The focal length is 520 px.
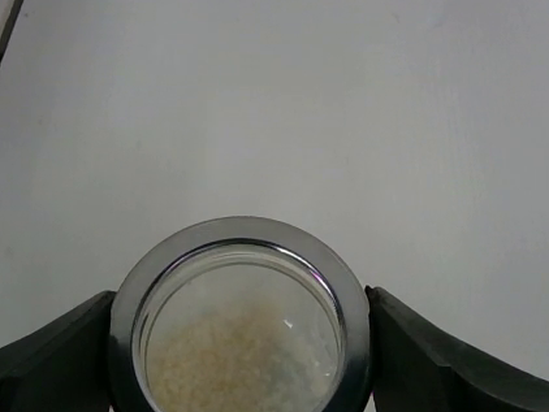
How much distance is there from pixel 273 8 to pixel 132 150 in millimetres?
131

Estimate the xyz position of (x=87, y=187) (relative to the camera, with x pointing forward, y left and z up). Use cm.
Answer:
(26.9, 9.8, 0.9)

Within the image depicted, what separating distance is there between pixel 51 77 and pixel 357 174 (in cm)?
18.9

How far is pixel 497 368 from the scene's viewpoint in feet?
0.288

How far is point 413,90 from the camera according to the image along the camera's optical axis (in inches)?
11.72

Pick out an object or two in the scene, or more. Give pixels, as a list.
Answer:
- squat glass jar [241,355]

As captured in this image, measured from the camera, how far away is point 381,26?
32.1 cm

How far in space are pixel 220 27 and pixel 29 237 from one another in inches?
6.63

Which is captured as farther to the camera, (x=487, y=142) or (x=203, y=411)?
(x=487, y=142)

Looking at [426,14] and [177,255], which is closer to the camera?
[177,255]

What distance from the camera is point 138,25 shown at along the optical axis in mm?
324

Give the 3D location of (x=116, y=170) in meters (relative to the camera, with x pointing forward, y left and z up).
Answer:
(0.274, 0.084, 0.019)

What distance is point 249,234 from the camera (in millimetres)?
134

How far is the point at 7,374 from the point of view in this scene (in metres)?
0.083

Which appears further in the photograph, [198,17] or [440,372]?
[198,17]

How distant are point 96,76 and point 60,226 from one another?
0.325ft

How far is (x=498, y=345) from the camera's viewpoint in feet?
0.749

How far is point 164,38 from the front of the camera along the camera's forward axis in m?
0.319
